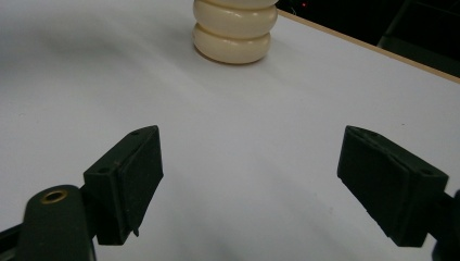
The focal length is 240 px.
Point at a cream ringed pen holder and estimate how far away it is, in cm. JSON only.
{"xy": [235, 22], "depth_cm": 25.3}
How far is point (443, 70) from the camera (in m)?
1.34
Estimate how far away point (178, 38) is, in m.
0.33
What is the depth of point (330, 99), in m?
0.26
